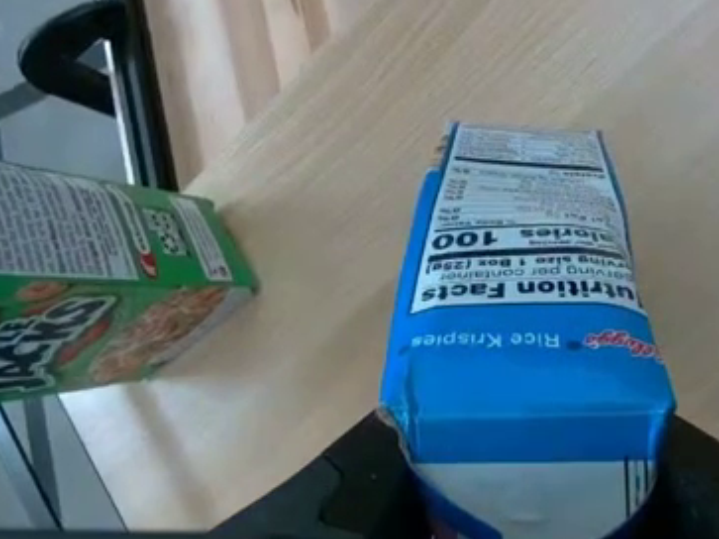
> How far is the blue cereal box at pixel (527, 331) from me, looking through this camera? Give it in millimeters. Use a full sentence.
The estimated depth of the blue cereal box at pixel (527, 331) from the camera is 78 mm.
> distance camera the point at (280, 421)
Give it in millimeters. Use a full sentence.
From where the picture was taken, the point at (280, 421) is about 247 mm away.
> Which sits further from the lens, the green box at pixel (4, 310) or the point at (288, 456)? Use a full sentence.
Comparing the point at (288, 456) with the green box at pixel (4, 310), the object at greater depth is the point at (288, 456).
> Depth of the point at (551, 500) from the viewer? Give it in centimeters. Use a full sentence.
Relative to the camera, the point at (551, 500) sits at a depth of 7 cm.
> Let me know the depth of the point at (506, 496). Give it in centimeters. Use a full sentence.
The estimated depth of the point at (506, 496) from the camera is 7 cm.
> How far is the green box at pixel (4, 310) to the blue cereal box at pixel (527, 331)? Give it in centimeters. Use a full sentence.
Going straight from the green box at pixel (4, 310) to the blue cereal box at pixel (527, 331) covers 15 cm.
